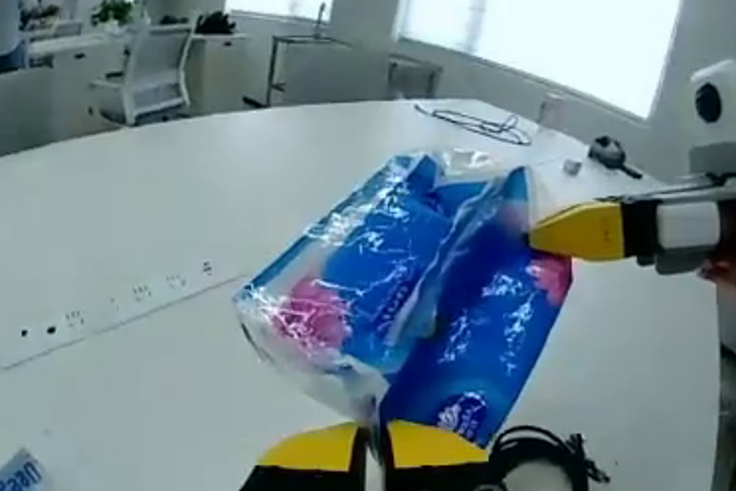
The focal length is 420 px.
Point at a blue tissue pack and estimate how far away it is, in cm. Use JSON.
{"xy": [412, 307], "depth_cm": 13.8}
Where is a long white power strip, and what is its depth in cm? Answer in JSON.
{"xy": [74, 323], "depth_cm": 33.4}
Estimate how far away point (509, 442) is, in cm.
31.7
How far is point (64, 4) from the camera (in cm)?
371.5
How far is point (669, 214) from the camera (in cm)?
15.8
